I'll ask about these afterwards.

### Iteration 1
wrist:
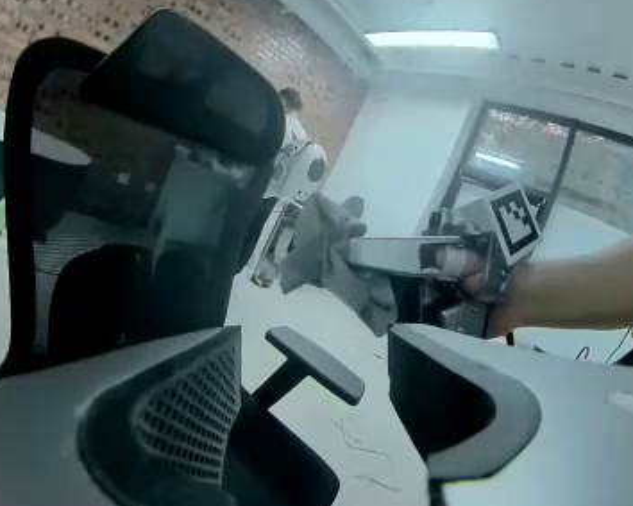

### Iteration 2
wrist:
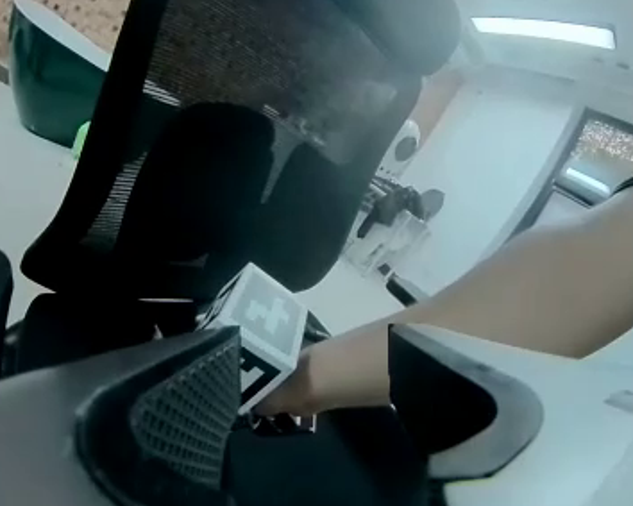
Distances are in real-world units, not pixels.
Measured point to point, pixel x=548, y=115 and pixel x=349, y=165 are 2.86 m apart.
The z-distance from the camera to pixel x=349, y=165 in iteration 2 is 0.44 m.
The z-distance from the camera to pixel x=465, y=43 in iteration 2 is 2.16 m.
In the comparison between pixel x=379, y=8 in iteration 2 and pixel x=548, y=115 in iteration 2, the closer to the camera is pixel x=379, y=8 in iteration 2.
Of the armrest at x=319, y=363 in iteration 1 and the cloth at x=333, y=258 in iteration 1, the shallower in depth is the cloth.
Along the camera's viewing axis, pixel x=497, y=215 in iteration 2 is 2.25 m out.
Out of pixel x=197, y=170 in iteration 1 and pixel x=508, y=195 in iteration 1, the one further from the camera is pixel x=197, y=170 in iteration 1.
